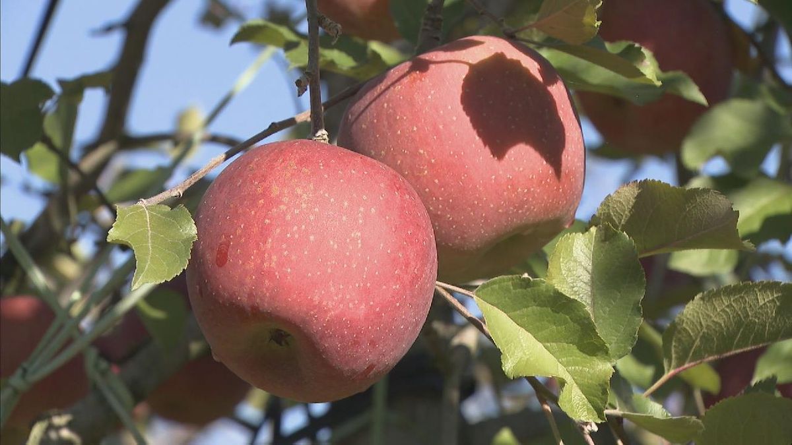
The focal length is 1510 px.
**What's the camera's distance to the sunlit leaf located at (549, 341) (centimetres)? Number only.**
50.5

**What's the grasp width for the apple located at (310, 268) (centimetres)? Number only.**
8.3

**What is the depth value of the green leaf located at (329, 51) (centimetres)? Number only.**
64.0

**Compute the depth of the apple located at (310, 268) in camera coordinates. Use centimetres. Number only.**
47.1

